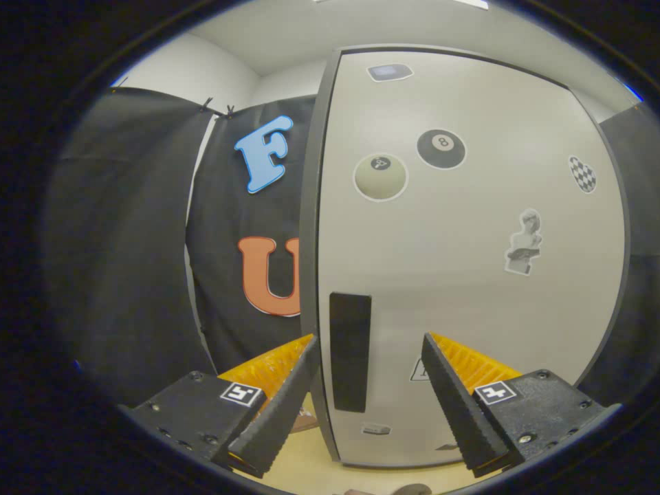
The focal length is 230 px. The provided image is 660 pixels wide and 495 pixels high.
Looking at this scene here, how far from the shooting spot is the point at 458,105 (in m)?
0.152

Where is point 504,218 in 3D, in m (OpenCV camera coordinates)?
(0.144, -0.031, 0.146)

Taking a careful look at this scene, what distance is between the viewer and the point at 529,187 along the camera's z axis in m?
0.137

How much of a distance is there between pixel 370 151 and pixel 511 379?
0.667 ft

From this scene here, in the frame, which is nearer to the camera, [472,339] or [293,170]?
[472,339]

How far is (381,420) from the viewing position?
0.569 ft

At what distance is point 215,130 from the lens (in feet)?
3.156

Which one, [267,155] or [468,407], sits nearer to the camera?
[468,407]

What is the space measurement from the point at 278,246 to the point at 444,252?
0.746m

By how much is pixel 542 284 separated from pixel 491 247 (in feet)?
0.241

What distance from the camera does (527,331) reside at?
13.7 centimetres

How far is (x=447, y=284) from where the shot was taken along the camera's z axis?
160mm

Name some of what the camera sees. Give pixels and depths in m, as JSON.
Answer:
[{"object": "handle", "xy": [350, 352], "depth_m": 0.176}]

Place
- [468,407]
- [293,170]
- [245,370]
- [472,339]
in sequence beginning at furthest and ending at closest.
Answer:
[293,170], [472,339], [245,370], [468,407]

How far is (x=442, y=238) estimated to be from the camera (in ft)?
0.528

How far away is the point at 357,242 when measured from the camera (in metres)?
0.177

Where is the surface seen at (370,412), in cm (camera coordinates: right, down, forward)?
(3.4, 20.4, 17.6)

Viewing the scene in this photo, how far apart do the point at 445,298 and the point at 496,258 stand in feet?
0.191
